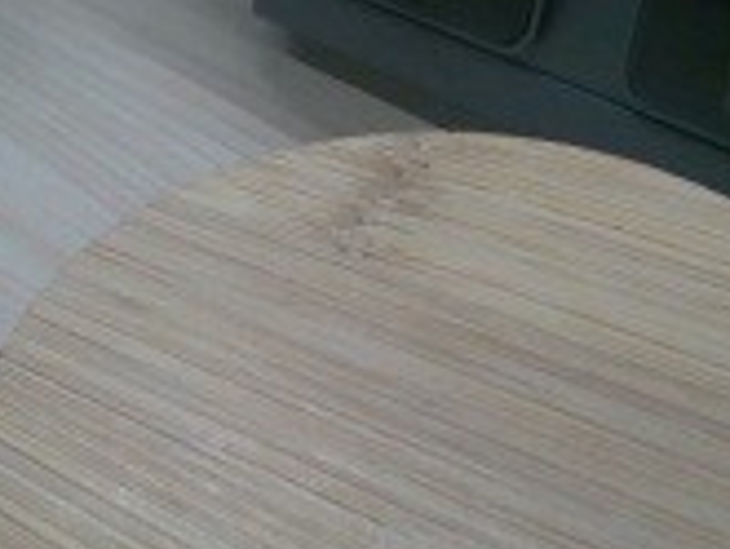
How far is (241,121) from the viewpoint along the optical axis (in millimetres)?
298

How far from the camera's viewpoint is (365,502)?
69 millimetres

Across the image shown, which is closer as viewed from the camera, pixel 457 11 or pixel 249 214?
pixel 249 214

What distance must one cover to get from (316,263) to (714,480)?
38 millimetres

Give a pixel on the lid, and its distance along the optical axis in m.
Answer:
(493, 498), 0.069 m

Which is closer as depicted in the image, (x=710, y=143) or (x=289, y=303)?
(x=289, y=303)

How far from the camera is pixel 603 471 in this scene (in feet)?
0.233

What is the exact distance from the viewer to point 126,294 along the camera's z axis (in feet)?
0.278

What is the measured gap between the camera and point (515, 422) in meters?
0.074

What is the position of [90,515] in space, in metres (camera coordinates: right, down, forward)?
(-0.020, 0.017, 0.068)

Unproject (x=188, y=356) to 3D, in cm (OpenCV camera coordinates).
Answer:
(-1.5, 0.7, 7.9)

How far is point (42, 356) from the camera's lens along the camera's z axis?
7.9 centimetres

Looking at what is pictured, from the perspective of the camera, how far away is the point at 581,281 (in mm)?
86

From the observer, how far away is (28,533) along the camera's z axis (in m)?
0.066

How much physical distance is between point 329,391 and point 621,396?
2.3 cm

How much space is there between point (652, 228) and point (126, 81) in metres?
0.256

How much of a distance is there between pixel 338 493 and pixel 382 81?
26.3 centimetres

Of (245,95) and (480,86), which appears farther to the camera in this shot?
(245,95)
